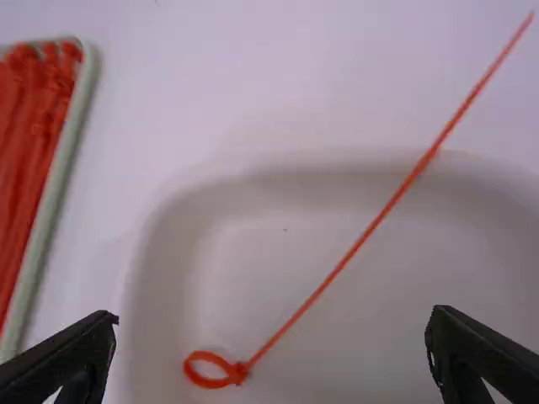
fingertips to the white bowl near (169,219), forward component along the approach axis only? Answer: about 8.2 cm
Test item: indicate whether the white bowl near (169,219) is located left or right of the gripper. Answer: left
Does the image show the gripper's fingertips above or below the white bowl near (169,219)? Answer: below
